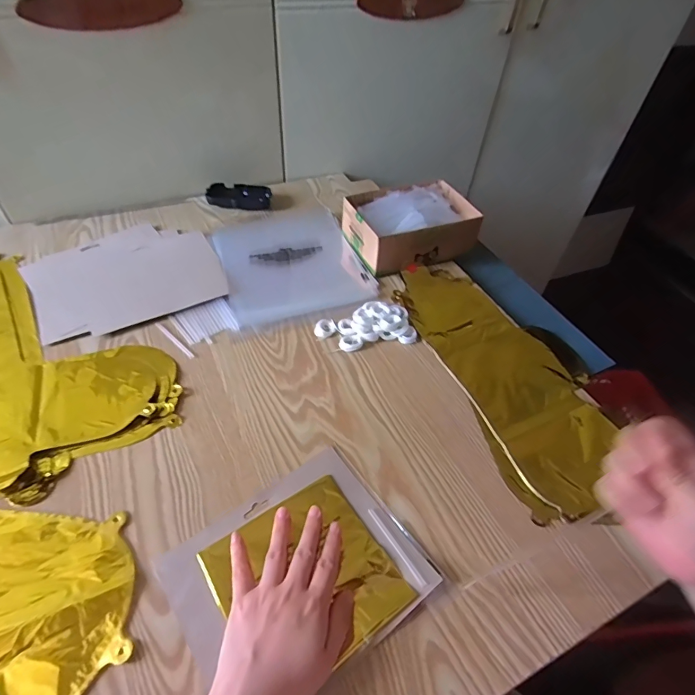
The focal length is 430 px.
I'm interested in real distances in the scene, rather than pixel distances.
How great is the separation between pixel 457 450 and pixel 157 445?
0.32 meters

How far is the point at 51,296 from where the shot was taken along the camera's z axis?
581mm

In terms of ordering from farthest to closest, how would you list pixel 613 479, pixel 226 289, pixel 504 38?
1. pixel 504 38
2. pixel 226 289
3. pixel 613 479

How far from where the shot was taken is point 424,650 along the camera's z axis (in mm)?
342

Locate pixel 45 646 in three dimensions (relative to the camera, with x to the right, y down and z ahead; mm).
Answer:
(-232, 230, 327)

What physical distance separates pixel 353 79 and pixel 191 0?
1.422 ft

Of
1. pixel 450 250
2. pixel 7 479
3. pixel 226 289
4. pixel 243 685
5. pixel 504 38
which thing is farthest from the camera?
pixel 504 38

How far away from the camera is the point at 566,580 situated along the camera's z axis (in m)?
0.38

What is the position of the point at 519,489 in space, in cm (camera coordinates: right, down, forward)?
(17.8, 14.7, 43.9)

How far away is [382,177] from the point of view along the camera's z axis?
1139mm

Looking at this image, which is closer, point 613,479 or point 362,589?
point 613,479

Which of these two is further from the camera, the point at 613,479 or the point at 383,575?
the point at 383,575

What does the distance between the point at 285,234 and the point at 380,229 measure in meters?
0.18

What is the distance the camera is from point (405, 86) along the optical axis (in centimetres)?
95.2

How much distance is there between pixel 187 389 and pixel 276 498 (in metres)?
0.17

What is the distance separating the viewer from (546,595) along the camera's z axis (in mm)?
375

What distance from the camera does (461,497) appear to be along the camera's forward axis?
1.414ft

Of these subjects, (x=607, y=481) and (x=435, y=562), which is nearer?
(x=607, y=481)

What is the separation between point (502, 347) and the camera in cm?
56.9

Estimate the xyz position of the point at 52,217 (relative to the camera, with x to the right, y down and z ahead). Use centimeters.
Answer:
(-48.5, -21.4, 70.0)

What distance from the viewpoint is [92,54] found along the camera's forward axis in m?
0.61

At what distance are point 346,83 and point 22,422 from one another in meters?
0.91

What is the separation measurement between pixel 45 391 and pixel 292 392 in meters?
0.28
